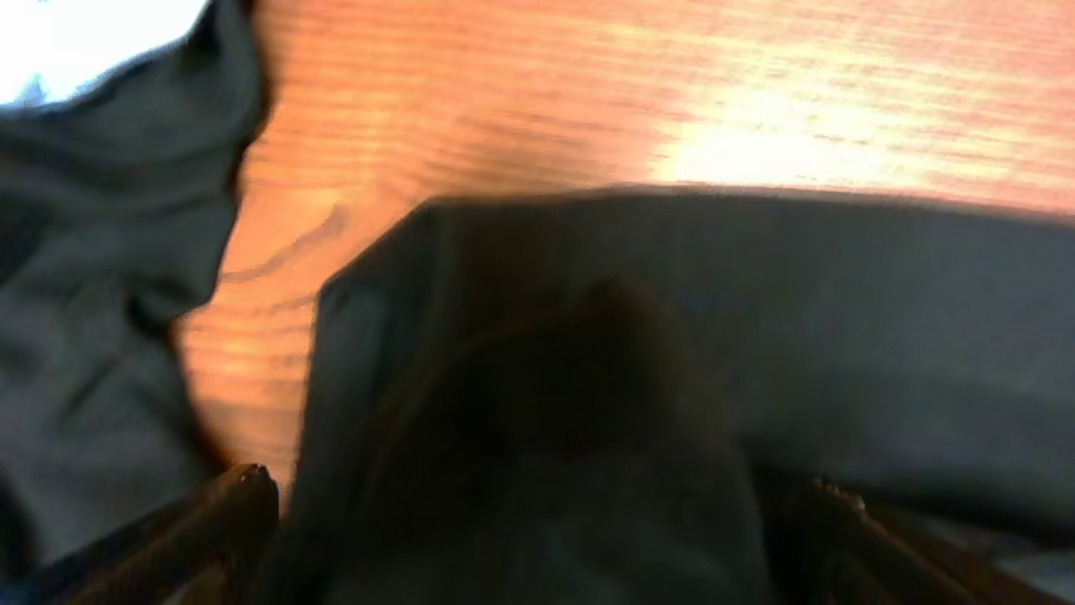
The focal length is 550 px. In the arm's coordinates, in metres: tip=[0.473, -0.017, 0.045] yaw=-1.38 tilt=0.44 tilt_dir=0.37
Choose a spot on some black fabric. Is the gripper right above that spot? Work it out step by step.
Black fabric: at (118, 165)
Going straight down, the gripper lands at: (551, 428)
Error right in the picture: about -0.104 m
Error up in the picture: about 0.066 m
Picture right, in the arm's axes = (cos(yaw), sin(yaw)) = (cos(-1.38), sin(-1.38)) = (0.190, -0.982)
Picture up, in the arm's axes = (-sin(yaw), cos(yaw)) = (0.982, 0.190)
Move = error right * picture right + error up * picture up = -0.104 * (0.190, -0.982) + 0.066 * (0.982, 0.190) = (0.045, 0.115) m
New position = tip + move = (0.473, -0.017) + (0.045, 0.115) = (0.518, 0.098) m
Length of the move = sqrt(0.045^2 + 0.115^2) = 0.123 m
Lined up (within 0.02 m)? 0.123 >= 0.02, so no
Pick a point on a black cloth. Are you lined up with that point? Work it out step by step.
Black cloth: at (875, 310)
Going straight down, the gripper lands at: (551, 428)
Error right in the picture: about 0.081 m
Error up in the picture: about 0.032 m
Picture right, in the arm's axes = (cos(yaw), sin(yaw)) = (cos(-1.38), sin(-1.38)) = (0.190, -0.982)
Picture up, in the arm's axes = (-sin(yaw), cos(yaw)) = (0.982, 0.190)
Move = error right * picture right + error up * picture up = 0.081 * (0.190, -0.982) + 0.032 * (0.982, 0.190) = (0.047, -0.073) m
New position = tip + move = (0.473, -0.017) + (0.047, -0.073) = (0.520, -0.090) m
Length of the move = sqrt(0.047^2 + (-0.073)^2) = 0.087 m
Lined up (within 0.02 m)? 0.087 >= 0.02, so no
